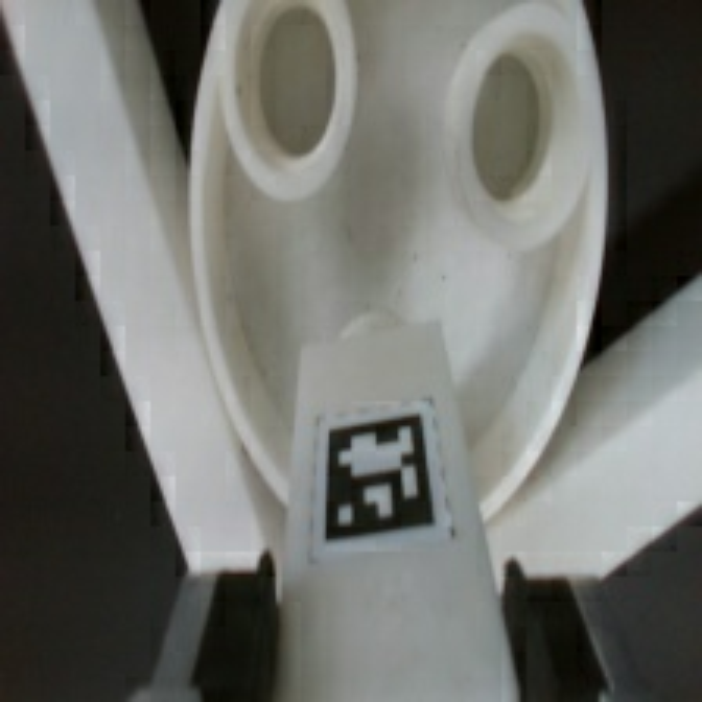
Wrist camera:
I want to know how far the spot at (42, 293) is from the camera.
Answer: around 156 millimeters
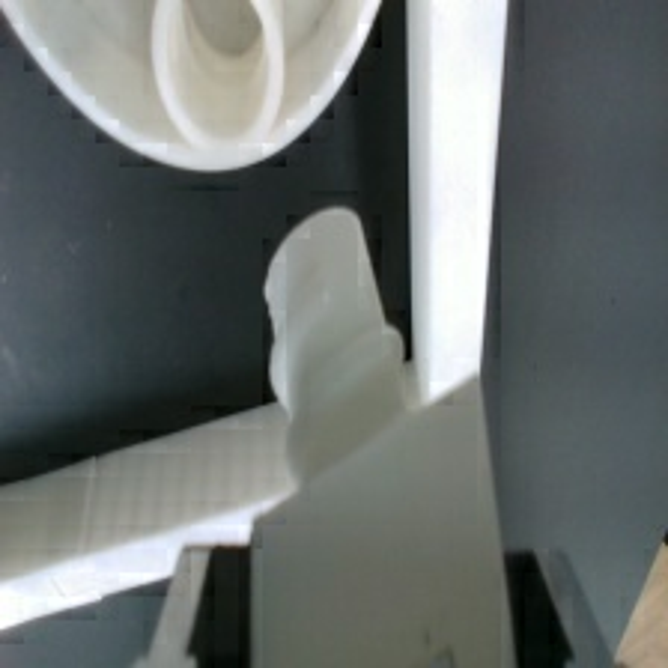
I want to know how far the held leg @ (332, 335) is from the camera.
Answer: around 84 millimeters
